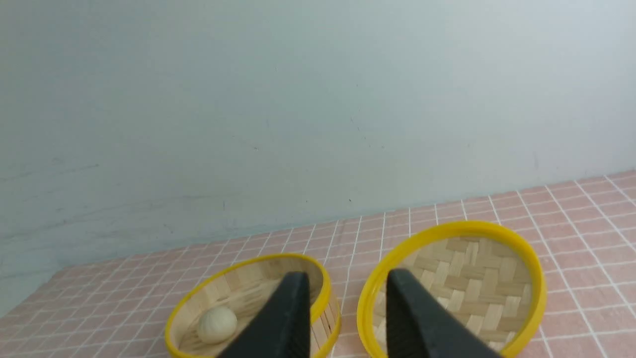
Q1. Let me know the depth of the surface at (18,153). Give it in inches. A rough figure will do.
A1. Approximately 40 in.

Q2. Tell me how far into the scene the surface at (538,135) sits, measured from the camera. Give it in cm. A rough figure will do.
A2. Approximately 76 cm.

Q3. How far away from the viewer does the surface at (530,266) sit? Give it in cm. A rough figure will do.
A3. Approximately 50 cm.

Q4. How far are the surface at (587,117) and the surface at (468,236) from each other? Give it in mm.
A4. Approximately 332 mm.

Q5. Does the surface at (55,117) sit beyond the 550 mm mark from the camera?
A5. Yep.

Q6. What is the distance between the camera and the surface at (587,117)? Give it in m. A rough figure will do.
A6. Approximately 0.74 m.

